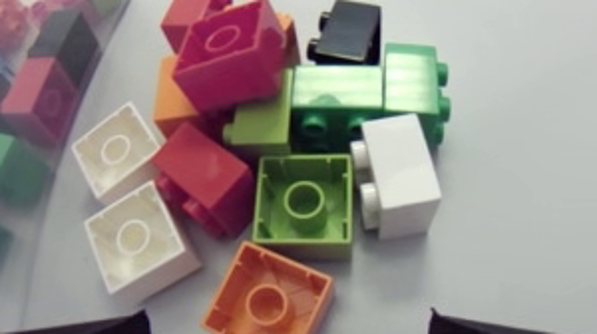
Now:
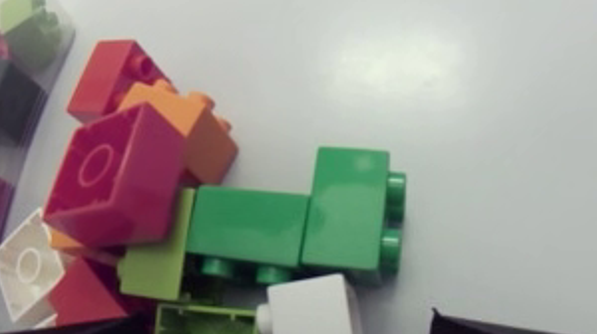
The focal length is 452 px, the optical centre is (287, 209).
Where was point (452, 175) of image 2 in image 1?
[469, 84]
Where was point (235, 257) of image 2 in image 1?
[333, 106]
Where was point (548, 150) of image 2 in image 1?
[534, 70]
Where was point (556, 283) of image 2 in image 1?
[554, 154]
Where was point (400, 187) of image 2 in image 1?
[444, 73]
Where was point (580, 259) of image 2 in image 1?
[568, 139]
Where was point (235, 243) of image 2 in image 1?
[332, 97]
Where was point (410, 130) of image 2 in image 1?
hidden
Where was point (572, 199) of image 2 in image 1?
[556, 101]
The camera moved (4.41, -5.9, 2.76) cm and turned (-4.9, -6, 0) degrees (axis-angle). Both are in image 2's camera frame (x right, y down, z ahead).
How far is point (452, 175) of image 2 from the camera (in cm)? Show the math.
Match in image 1: (469, 84)
Lens distortion: too large to triangulate
Estimated depth ≈ 13.9 cm
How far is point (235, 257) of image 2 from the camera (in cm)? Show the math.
Match in image 1: (333, 106)
Lens distortion: small
With the camera's turn undone = (333, 106) rotated by (4.9, 6, 0) degrees = (383, 62)
Shift in y = 62 - 257 = -195 px
Pixels from centre = 62 - 209 = -147 px
Depth = (focal length * move down - pixels from centre * move ahead) / shift = (452 * (-5.9) - (-147) * 2.76) / (-195) = (-2666.8 - (-405.72)) / (-195) = -2261.08 / (-195) = 11.6 cm
